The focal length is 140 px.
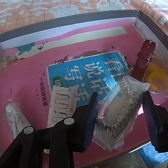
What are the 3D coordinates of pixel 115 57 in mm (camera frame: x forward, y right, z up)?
(215, 50, 43)

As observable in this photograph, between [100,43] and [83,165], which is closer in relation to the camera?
[83,165]

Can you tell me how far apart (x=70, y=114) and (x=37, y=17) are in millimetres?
264

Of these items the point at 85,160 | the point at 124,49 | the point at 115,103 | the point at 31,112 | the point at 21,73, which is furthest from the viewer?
the point at 124,49

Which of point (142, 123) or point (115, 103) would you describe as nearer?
point (115, 103)

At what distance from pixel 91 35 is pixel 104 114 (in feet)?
0.58

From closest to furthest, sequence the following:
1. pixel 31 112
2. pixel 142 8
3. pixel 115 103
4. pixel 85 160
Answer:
1. pixel 115 103
2. pixel 85 160
3. pixel 31 112
4. pixel 142 8

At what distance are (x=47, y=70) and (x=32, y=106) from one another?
0.06m

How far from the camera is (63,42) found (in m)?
0.24

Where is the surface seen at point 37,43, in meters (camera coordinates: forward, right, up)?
(0.241, -0.090, 0.070)

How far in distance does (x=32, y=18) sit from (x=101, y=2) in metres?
0.18

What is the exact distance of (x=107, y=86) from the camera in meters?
0.19

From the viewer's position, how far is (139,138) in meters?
0.15

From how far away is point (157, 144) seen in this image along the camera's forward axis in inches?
2.58

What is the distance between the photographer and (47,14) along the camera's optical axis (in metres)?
0.30

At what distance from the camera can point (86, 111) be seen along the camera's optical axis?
3.79 inches

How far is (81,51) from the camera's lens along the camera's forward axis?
0.741 ft

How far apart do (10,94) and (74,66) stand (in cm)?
10.9

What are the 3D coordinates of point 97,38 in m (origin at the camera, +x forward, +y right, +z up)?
(0.243, 0.022, 0.082)

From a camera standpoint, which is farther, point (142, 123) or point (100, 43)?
point (100, 43)

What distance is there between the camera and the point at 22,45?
0.792 ft

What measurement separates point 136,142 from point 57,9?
33.0 cm

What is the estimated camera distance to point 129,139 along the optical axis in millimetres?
149
